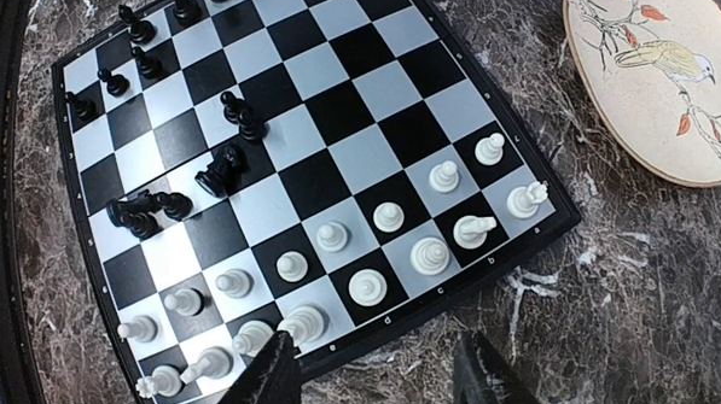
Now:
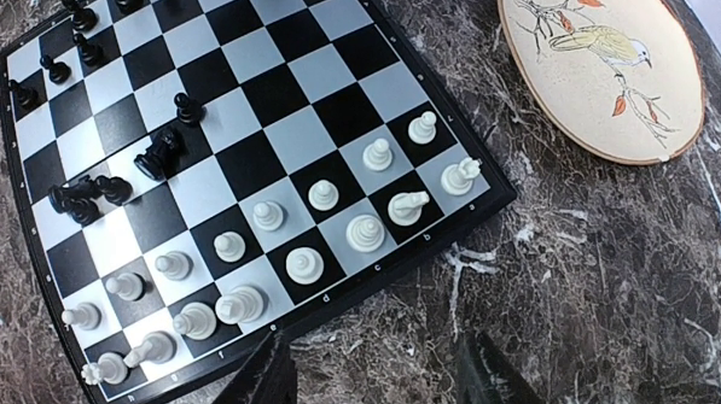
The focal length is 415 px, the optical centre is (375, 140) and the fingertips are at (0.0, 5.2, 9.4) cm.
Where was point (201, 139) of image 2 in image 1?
[263, 156]
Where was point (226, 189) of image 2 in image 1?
[289, 208]
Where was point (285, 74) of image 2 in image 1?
[350, 91]
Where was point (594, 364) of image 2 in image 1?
[647, 390]
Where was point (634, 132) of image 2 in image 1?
[698, 152]
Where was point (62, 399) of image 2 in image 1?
out of view
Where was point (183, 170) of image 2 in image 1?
[245, 187]
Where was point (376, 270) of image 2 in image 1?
[438, 293]
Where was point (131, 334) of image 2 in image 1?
[187, 349]
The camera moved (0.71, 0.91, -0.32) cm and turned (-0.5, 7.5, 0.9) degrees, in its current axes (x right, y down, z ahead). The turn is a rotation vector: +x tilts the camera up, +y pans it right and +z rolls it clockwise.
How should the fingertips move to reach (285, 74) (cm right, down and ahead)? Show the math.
Match in image 1: (350, 91)
Lens distortion: too large to triangulate
Estimated depth ≈ 24.4 cm
Right of the camera ≈ -5.4 cm
Down from the camera ≈ -4.0 cm
From the fingertips = (right, down, depth) - fingertips = (-5.4, -4.0, 24.4) - (0.0, 5.2, 9.4) = (-5.4, -9.2, 15.0) cm
Between the fingers? no
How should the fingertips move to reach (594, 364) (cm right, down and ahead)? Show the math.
Match in image 1: (647, 390)
Lens distortion: too large to triangulate
Estimated depth ≈ 21.6 cm
Right of the camera ≈ 14.3 cm
Down from the camera ≈ 14.6 cm
From the fingertips = (right, down, depth) - fingertips = (14.3, 14.6, 21.6) - (0.0, 5.2, 9.4) = (14.3, 9.4, 12.2) cm
Between the fingers? no
